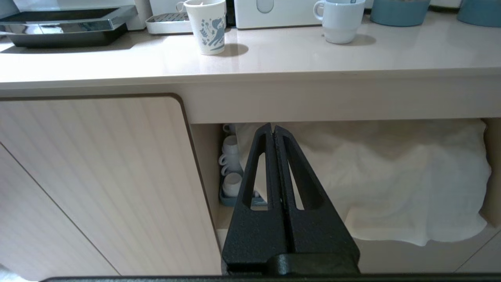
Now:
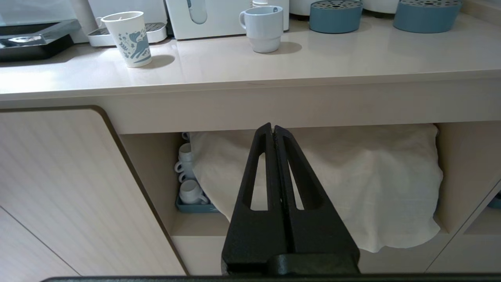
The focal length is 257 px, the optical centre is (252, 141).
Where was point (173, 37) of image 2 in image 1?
[233, 26]
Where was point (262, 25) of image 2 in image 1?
[341, 15]
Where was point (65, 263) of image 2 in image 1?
[102, 256]
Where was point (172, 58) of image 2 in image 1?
[245, 46]
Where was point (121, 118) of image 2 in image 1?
[197, 106]
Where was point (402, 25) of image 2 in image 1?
[469, 18]
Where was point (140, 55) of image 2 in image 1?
[218, 42]
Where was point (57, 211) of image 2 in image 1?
[107, 203]
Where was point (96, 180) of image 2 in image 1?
[157, 171]
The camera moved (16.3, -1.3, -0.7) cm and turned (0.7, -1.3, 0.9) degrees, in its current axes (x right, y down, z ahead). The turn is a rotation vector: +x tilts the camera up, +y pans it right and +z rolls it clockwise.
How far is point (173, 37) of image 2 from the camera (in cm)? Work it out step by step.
Same point in image 1: (233, 26)
Lens distortion: small
With the camera's turn undone = (233, 26) rotated by (-0.7, 1.3, -0.9) degrees = (237, 30)
Shift in x = 237 - 173 = 64 px
Pixels from centre = 237 - 252 = -15 px
Depth = (focal length * move right - pixels from centre * move ahead) / shift = (257 * 16.3 - (-15) * (-0.7)) / 64 = (4189.1 - 10.5) / 64 = 4178.6 / 64 = 65.3 cm
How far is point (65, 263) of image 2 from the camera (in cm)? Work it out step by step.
Same point in image 1: (102, 256)
Lens distortion: small
With the camera's turn undone = (102, 256) rotated by (-0.7, 1.3, -0.9) degrees = (111, 261)
Shift in x = 111 - 65 = 46 px
Pixels from centre = 111 - 252 = -141 px
Depth = (focal length * move right - pixels from centre * move ahead) / shift = (257 * 16.3 - (-141) * (-0.7)) / 46 = (4189.1 - 98.7) / 46 = 4090.4 / 46 = 88.9 cm
